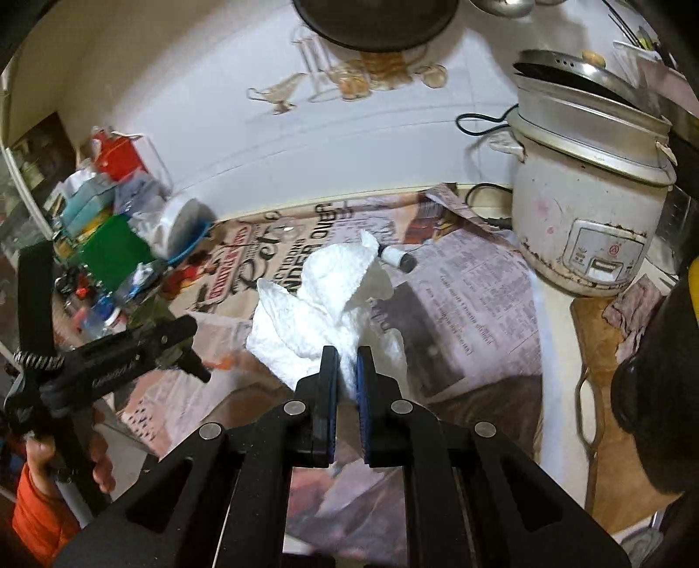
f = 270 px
The picture puts point (259,394) at a depth of 31.9 cm.
Looking at point (507,345) and point (369,506), the one further back is point (507,345).
The real-world distance between point (369,506) and point (507,345) is approximately 22.8 cm.
The distance from the camera to point (327,272) is 14.0 cm.
Checking point (509,192) against point (483,314), the farther from the camera turns out to be point (509,192).
By my estimate, point (224,232) is 67.2 cm from the camera.
The distance separating point (327,272) and point (259,394) is roughly 25.0 cm.
